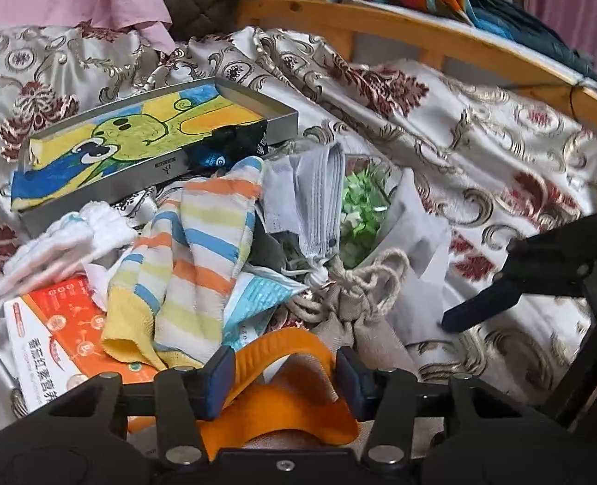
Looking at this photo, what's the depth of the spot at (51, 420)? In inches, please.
2.2 in
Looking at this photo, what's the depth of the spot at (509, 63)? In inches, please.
17.5 in
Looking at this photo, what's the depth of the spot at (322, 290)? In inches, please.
9.6 in
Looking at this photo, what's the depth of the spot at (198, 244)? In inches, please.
7.4 in
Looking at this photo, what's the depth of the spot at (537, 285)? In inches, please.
6.5 in
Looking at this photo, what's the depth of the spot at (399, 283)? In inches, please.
9.5 in
